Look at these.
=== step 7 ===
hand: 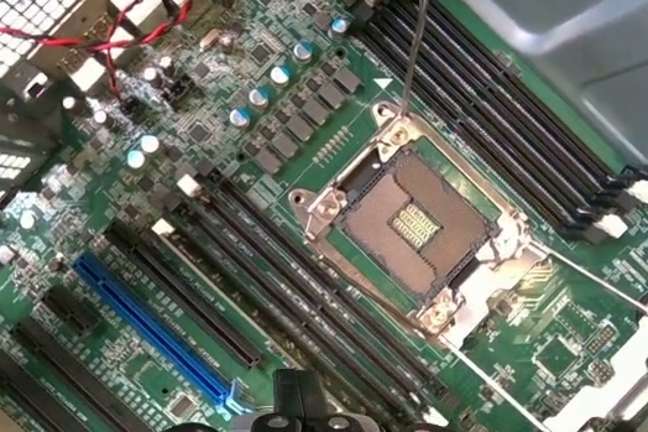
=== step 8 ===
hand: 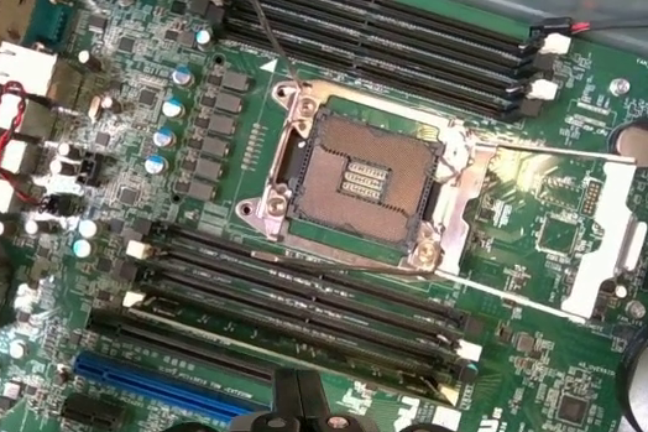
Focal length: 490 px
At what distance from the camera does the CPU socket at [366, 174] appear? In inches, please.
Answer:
8.8 inches
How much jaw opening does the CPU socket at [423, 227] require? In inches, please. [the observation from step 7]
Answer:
3.4 inches
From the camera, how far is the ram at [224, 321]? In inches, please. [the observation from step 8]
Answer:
8.6 inches
